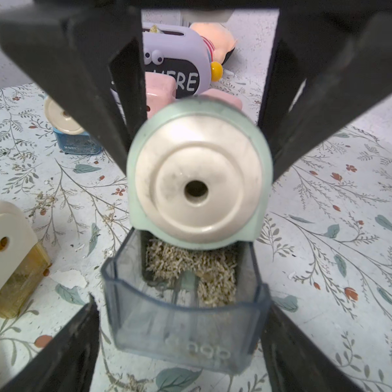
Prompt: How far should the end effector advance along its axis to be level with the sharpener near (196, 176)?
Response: 0.3 inches

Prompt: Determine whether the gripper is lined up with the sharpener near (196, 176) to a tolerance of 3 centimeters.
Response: no

